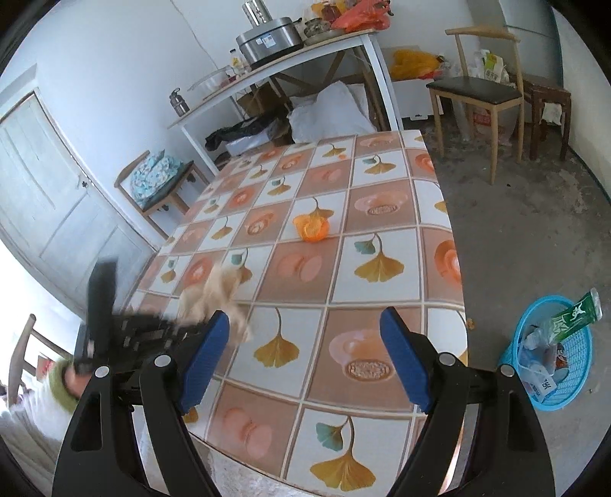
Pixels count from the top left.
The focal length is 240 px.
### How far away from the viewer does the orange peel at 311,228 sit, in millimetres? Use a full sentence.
From the viewpoint of this photo, the orange peel at 311,228 is 288 mm away.

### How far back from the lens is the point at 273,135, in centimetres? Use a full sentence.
The point at 273,135 appears at a camera distance of 123.9 cm.

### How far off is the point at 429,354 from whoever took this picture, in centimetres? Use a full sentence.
Seen from the camera, the point at 429,354 lies at a depth of 7.3 cm.

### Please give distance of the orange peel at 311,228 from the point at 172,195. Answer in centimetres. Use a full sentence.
A string stretched from the orange peel at 311,228 to the point at 172,195 would measure 123.8 cm.

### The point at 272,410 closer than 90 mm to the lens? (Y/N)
N.

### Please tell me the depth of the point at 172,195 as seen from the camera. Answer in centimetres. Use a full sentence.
Along the camera's viewing axis, the point at 172,195 is 120.4 cm out.

